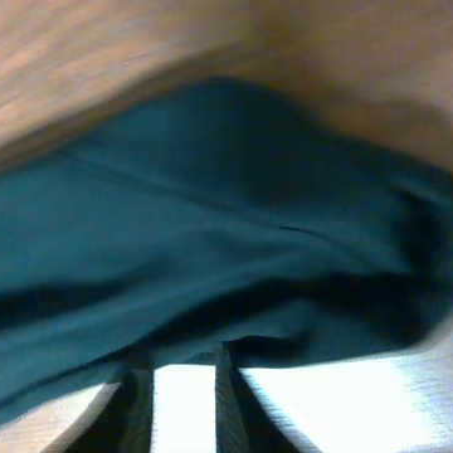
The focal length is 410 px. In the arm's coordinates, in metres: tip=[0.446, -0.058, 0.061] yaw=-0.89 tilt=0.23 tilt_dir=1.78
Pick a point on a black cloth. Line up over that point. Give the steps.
Black cloth: at (218, 225)
Where the gripper would land: (219, 265)
Gap right in the image ~ -0.001 m
Gap up in the image ~ 0.016 m
Image right, in the arm's axes = (cos(yaw), sin(yaw)) = (cos(-0.89), sin(-0.89)) = (0.629, -0.777)
Image up, in the arm's axes = (-sin(yaw), cos(yaw)) = (0.777, 0.629)
Move = gap right * image right + gap up * image up = -0.001 * (0.629, -0.777) + 0.016 * (0.777, 0.629) = (0.012, 0.011) m
Target = tip + move = (0.446, -0.058) + (0.012, 0.011) = (0.458, -0.047) m
Length of the move = sqrt(0.012**2 + 0.011**2) = 0.016 m
Already lined up (within 0.02 m)? 0.016 < 0.02, so yes
